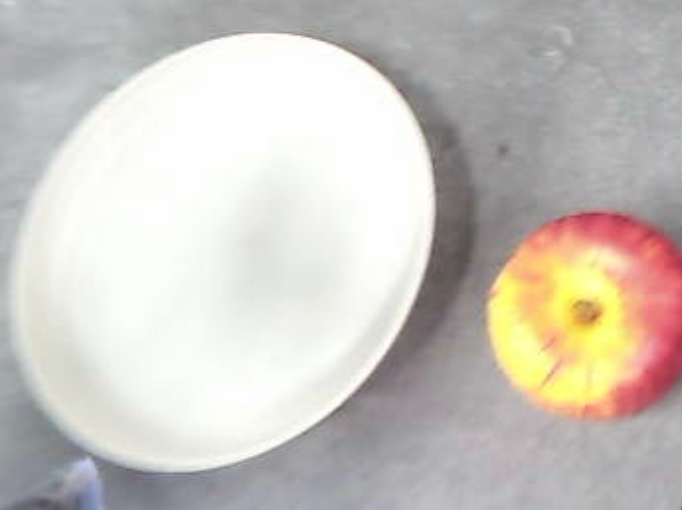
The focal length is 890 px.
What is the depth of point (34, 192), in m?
0.458
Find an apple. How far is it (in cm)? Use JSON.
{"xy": [594, 311], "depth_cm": 28.7}
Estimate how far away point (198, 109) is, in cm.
43.2
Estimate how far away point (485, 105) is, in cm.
39.2
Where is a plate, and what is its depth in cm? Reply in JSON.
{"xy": [228, 246], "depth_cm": 41.1}
